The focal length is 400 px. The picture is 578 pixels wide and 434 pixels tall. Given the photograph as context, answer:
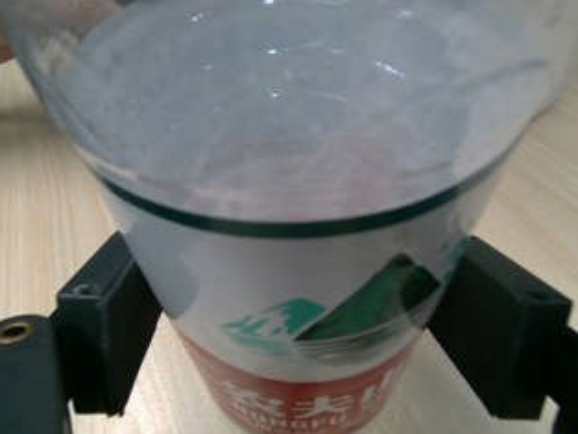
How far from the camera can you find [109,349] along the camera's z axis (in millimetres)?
67

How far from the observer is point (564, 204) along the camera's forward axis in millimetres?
204

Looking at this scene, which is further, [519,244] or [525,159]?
[525,159]

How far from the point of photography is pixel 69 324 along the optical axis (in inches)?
2.55

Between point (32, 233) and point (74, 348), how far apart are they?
17.3 centimetres

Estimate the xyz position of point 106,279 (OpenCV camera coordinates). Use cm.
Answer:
(-3.3, 1.1, 7.0)

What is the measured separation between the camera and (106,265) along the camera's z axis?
0.247ft

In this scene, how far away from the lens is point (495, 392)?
0.08m

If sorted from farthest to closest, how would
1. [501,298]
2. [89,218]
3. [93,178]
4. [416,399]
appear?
[93,178]
[89,218]
[416,399]
[501,298]

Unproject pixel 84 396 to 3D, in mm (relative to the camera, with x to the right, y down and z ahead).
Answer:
(-36, 32, 68)

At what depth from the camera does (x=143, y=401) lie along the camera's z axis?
0.478 feet

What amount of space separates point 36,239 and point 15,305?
4.1 cm

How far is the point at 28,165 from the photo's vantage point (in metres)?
0.24

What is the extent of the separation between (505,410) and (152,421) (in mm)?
117

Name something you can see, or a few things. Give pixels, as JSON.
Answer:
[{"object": "bottle", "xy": [294, 226]}]

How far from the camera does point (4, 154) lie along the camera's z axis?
255mm

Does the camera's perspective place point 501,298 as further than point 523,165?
No
